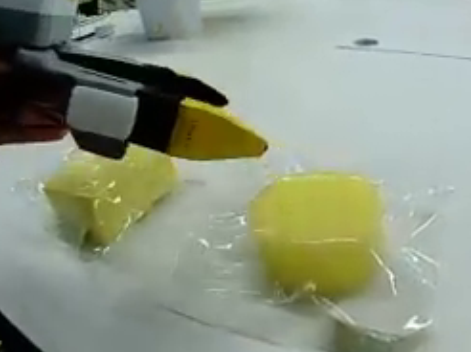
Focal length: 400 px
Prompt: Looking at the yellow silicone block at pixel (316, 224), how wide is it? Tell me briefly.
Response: Something like 6.9 cm.

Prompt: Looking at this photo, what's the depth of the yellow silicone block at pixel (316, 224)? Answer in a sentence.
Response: It's roughly 21.2 cm from the lens.

